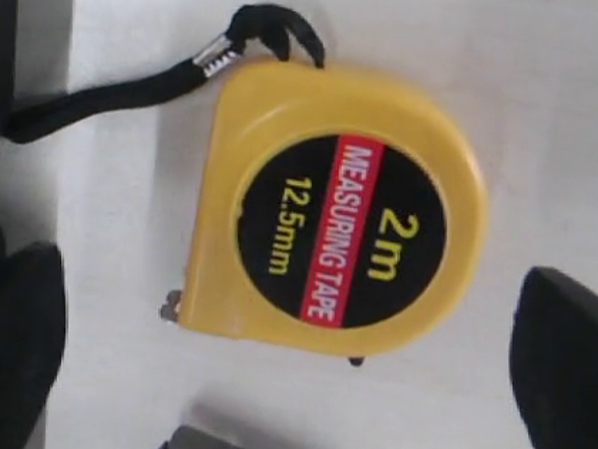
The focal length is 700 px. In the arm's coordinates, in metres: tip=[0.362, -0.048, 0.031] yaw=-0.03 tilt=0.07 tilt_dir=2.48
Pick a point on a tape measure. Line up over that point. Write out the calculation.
Tape measure: at (341, 211)
Spot straight below the gripper: (288, 271)
Offset right in the image ≈ 0.010 m
Offset up in the image ≈ 0.013 m
Image right, in the arm's axes = (cos(yaw), sin(yaw)) = (cos(-0.03), sin(-0.03)) = (1.000, -0.030)
Image up, in the arm's axes = (-sin(yaw), cos(yaw)) = (0.030, 1.000)
Move = offset right * image right + offset up * image up = 0.010 * (1.000, -0.030) + 0.013 * (0.030, 1.000) = (0.010, 0.013) m
Goal = tip + move = (0.362, -0.048) + (0.010, 0.013) = (0.372, -0.035) m
Distance to move = sqrt(0.010^2 + 0.013^2) = 0.016 m
Lined up before moving (within 0.02 m)? 0.016 < 0.02, so yes
